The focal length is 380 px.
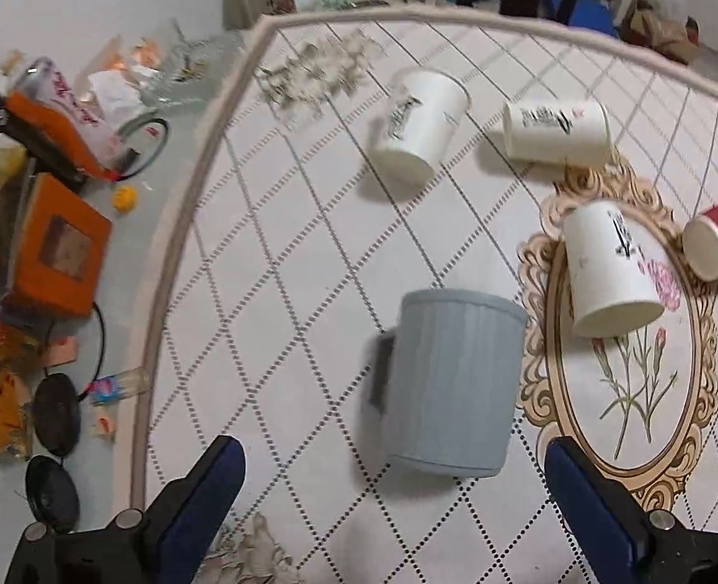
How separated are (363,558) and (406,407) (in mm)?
141

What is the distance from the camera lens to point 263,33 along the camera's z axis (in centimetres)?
45.4

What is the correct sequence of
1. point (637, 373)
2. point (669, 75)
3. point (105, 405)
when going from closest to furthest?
point (637, 373) < point (105, 405) < point (669, 75)

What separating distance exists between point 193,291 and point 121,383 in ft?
0.376

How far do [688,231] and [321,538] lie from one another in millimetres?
425

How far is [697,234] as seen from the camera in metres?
0.246

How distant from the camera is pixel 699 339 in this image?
0.247 m

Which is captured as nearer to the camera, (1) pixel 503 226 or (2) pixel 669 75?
(1) pixel 503 226

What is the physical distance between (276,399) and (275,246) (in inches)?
5.16

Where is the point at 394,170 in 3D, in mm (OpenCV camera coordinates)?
(29, -104, 313)

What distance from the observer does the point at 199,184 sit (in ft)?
1.208

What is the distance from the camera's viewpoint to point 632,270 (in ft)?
0.700

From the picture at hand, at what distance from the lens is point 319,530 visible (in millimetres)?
247

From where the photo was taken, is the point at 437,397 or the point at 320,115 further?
the point at 320,115

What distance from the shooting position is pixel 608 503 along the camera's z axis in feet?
0.218

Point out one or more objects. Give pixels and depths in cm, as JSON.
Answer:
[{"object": "table", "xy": [327, 256], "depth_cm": 31.9}, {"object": "gray mug", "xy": [451, 386], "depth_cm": 19.6}]

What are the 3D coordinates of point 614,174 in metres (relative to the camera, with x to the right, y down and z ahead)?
(0.254, -0.127, 0.312)

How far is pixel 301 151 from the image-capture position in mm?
361
